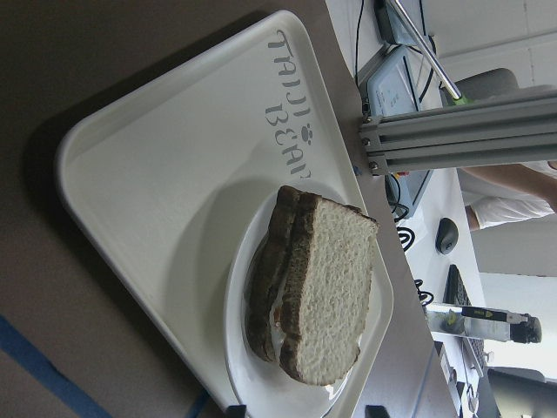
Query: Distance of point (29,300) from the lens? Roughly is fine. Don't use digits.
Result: nineteen centimetres
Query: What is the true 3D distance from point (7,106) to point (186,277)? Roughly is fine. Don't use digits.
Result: fourteen centimetres
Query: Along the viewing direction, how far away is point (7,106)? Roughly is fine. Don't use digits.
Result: nineteen centimetres
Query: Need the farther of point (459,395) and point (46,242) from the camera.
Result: point (459,395)
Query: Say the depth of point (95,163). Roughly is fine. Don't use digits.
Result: twenty-two centimetres
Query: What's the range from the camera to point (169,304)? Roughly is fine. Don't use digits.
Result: twenty-six centimetres
